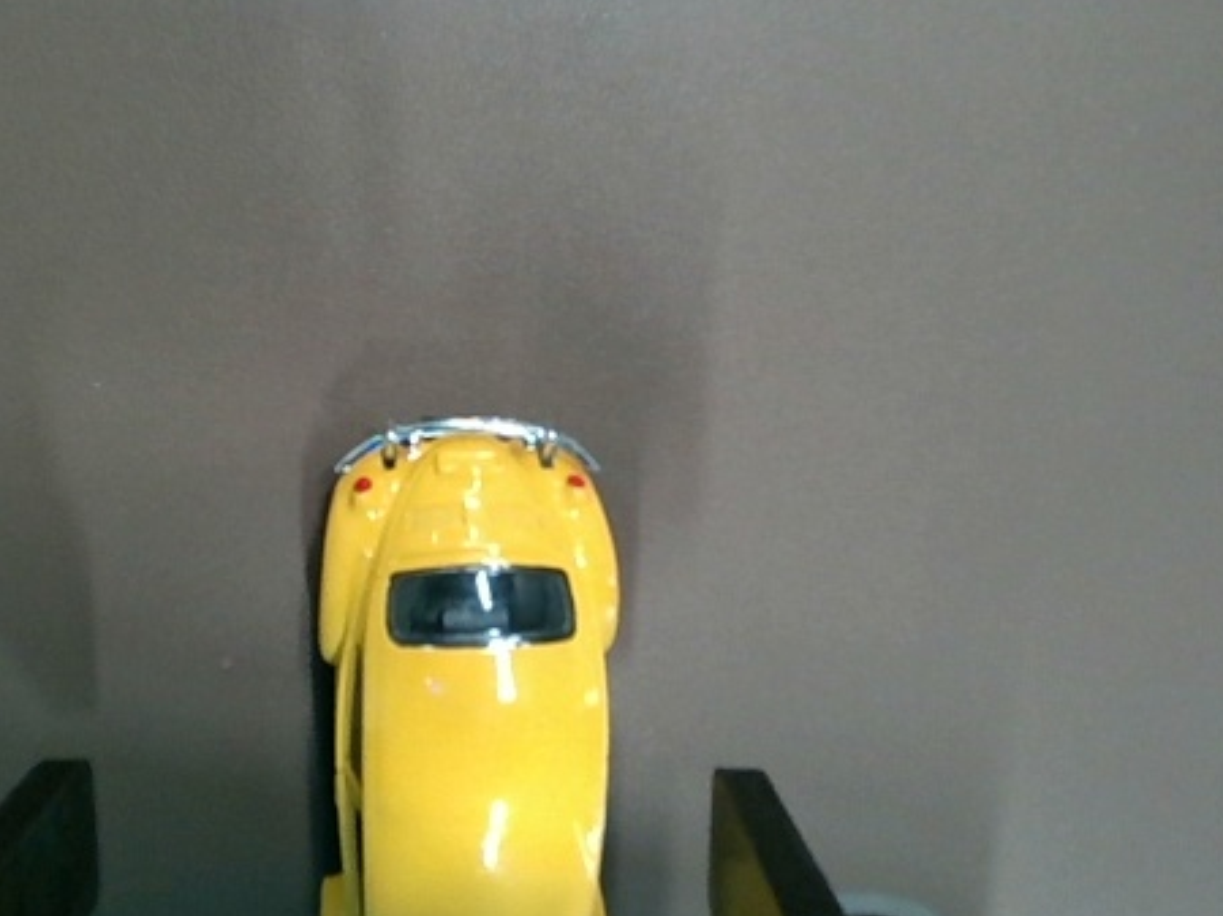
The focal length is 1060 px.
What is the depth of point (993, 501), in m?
0.185
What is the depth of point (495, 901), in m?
0.145
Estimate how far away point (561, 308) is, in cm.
17.2
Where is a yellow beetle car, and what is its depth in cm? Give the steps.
Position in the image: (471, 580)
Opposite edges: (335, 737), (607, 737)
Size in the image = 607 - 335 = 272 px
Actual size ~ 3.9 cm
Distance = focal length * actual size / size in the image = 1060 * 3.9 / 272 = 15.2 cm
